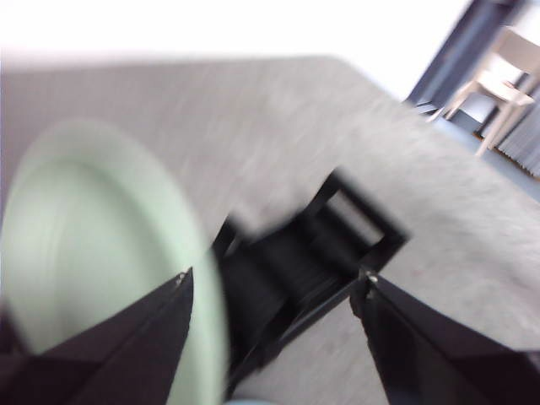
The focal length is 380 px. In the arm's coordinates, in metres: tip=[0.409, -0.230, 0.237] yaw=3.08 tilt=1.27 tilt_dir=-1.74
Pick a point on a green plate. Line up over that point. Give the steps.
Green plate: at (101, 245)
Where the gripper would land: (220, 393)
Gap right in the image ≈ -0.082 m
Gap up in the image ≈ 0.085 m
Image right, in the arm's axes = (cos(yaw), sin(yaw)) = (cos(3.08), sin(3.08)) = (-0.998, 0.062)
Image up, in the arm's axes = (-sin(yaw), cos(yaw)) = (-0.062, -0.998)
Move = gap right × image right + gap up × image up = -0.082 × (-0.998, 0.062) + 0.085 × (-0.062, -0.998) = (0.077, -0.090) m
New position = tip + move = (0.409, -0.230) + (0.077, -0.090) = (0.486, -0.320) m
Length of the move = √(0.077² + (-0.090)²) = 0.118 m
Lined up already (within 0.02 m)? 0.118 ≥ 0.02, so no
